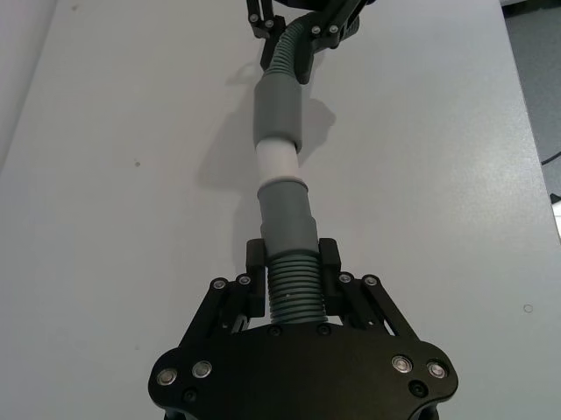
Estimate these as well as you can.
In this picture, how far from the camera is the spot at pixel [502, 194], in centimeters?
Approximately 25.3 cm.

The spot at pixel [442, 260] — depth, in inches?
About 9.3 in from the camera.

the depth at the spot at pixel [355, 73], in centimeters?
It's roughly 33.0 cm from the lens.

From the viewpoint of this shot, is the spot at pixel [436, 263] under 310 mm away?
Yep.

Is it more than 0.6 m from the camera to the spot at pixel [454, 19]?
Nope.

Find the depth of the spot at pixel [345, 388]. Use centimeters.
9.1 cm or so.

